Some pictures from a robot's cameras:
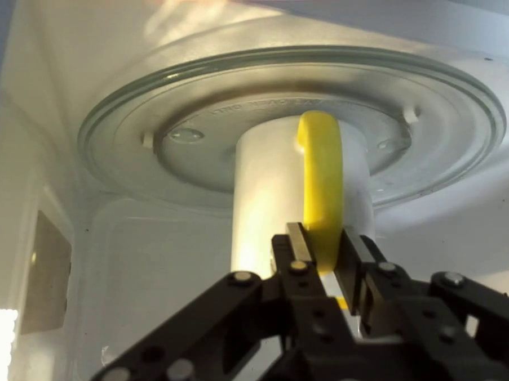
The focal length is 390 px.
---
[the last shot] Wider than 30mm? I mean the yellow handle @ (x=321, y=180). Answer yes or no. no
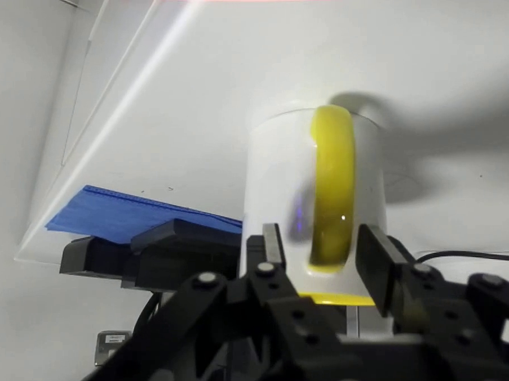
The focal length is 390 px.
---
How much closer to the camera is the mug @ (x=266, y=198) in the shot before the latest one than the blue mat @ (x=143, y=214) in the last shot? 249mm
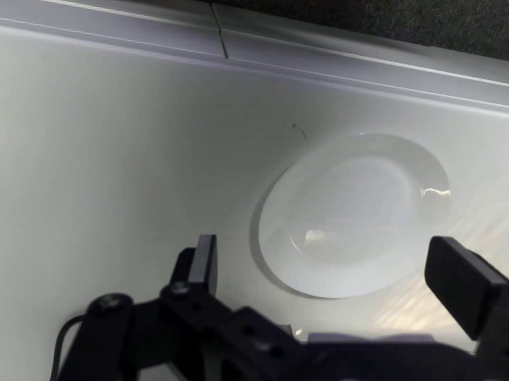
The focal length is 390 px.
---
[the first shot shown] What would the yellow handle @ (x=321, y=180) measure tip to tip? 72mm
